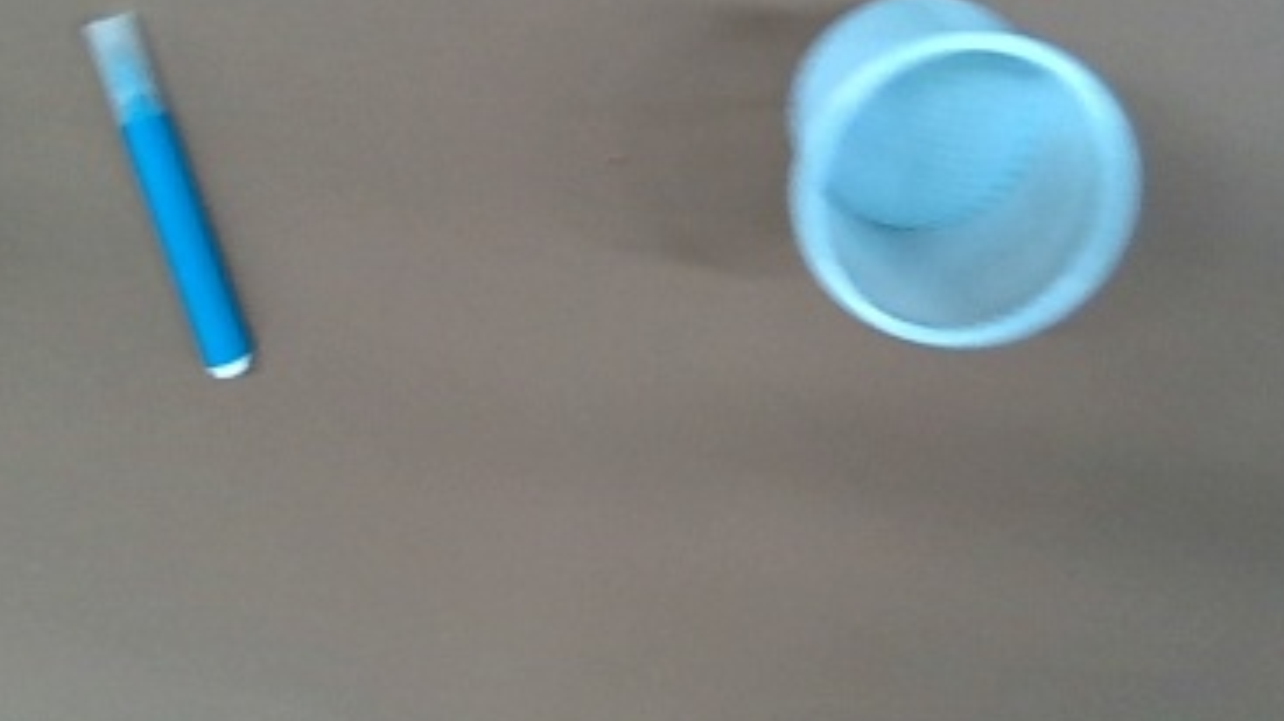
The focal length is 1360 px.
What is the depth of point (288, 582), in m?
0.539
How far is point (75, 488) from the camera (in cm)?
52.7
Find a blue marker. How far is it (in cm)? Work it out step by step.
Pixel: (120, 43)
Opposite edges: (108, 19), (233, 376)
Size in pixels = sqrt((233 - 108)**2 + (376 - 19)**2) = 378 px
Real size ~ 13.2 cm
Depth = focal length * real size / size in pixels = 1360 * 13.2 / 378 = 47.5 cm
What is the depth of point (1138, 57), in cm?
45.0
